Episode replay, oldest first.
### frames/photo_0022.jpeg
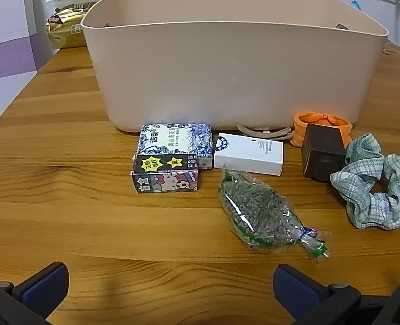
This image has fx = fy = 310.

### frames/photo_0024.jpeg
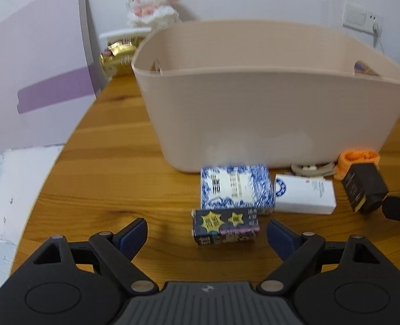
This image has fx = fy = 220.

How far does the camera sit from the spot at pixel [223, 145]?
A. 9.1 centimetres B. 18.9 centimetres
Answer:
B
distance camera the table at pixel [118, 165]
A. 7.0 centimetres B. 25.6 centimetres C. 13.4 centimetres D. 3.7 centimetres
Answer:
B
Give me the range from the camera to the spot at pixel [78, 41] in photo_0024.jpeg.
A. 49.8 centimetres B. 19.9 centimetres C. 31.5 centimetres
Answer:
A
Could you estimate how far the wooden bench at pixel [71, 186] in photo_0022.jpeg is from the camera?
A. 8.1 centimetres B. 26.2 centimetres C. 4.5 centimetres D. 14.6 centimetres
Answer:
B
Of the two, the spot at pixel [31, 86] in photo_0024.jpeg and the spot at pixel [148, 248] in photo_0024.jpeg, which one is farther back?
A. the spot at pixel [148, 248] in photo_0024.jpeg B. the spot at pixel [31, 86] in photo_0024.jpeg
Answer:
B
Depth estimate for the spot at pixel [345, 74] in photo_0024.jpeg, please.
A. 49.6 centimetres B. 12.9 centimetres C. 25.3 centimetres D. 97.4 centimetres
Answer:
B
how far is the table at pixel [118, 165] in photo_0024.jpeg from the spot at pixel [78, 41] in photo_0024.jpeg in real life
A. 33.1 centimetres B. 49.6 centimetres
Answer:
B
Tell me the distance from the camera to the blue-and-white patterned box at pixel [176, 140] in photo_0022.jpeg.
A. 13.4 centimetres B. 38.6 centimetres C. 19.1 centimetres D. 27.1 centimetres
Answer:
D
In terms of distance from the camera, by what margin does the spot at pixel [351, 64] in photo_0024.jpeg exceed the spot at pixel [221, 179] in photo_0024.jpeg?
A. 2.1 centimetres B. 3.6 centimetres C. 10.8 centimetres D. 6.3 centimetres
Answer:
D
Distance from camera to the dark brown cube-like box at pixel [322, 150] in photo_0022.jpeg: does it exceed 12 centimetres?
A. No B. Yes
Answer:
B
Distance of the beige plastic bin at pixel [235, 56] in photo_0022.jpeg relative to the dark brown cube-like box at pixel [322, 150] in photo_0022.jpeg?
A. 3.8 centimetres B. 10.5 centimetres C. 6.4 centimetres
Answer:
B
